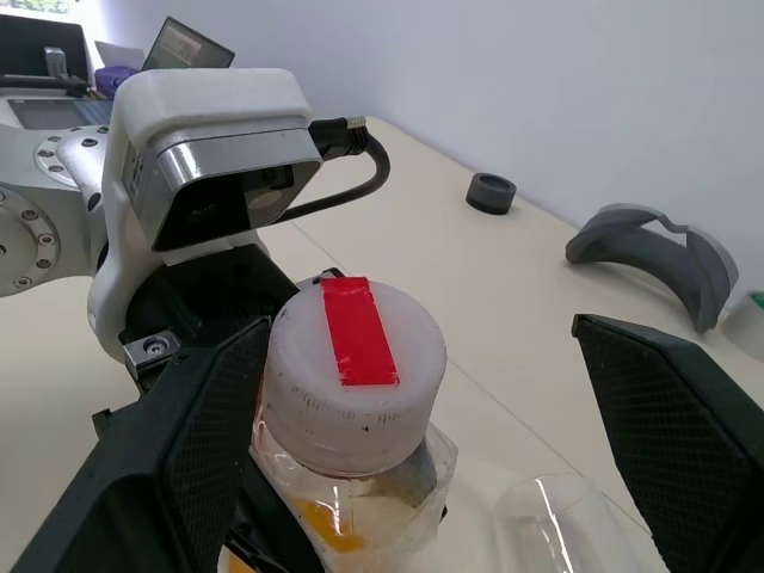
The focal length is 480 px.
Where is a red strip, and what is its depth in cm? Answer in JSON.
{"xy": [359, 340], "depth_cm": 10.1}
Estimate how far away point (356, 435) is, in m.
0.093
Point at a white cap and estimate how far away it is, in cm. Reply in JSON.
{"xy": [349, 432], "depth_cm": 9.3}
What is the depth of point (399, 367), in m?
0.098
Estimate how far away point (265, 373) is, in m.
0.102
